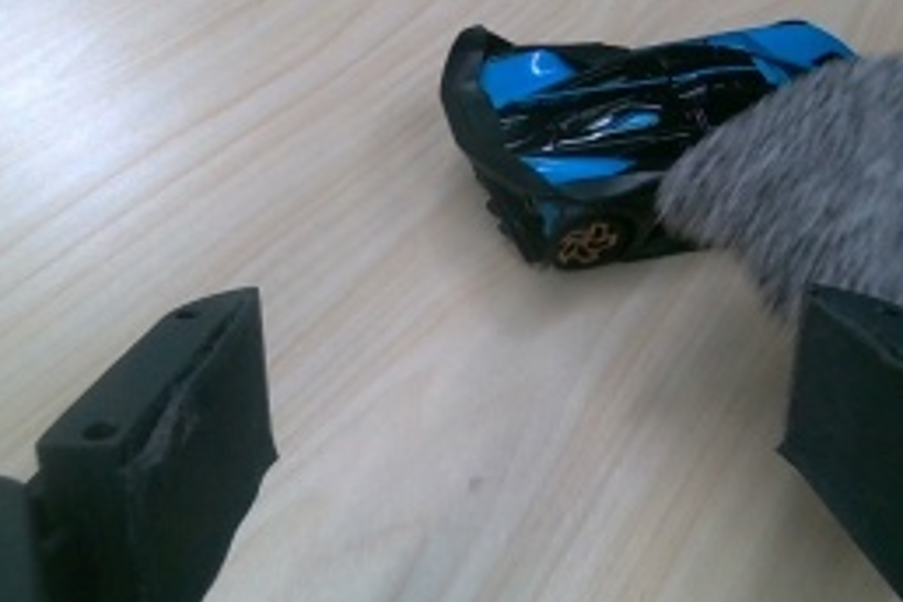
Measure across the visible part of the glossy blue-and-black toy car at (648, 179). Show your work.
Physical size ~ 5.8 cm
Edge pixels: (647, 52), (649, 258)
Size in pixels = sqrt((649 - 647)**2 + (258 - 52)**2) = 206 px
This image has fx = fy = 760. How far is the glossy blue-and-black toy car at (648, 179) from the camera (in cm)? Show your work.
Depth = focal length * physical size / size in pixels = 760 * 5.8 / 206 = 21.4 cm
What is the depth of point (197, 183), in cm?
22.0
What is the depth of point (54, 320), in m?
0.19
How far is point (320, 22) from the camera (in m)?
0.27
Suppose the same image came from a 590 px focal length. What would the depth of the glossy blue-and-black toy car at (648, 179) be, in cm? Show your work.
Depth = focal length * physical size / size in pixels = 590 * 5.8 / 206 = 16.6 cm
